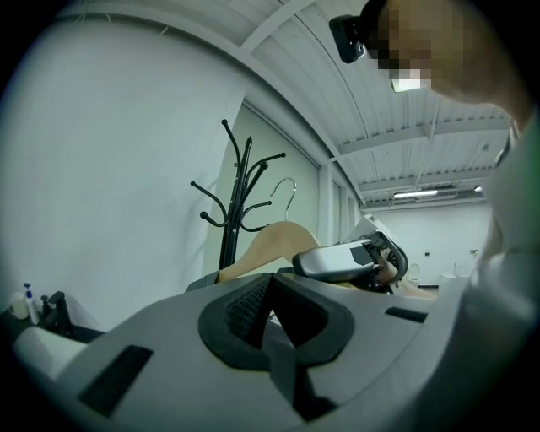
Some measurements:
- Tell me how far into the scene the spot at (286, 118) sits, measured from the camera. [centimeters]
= 116.2
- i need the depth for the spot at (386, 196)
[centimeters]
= 307.3
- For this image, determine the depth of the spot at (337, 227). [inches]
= 93.6
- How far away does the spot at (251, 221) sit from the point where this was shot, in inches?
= 39.3
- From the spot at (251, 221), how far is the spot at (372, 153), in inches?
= 92.7
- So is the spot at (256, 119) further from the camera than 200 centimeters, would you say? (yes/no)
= No
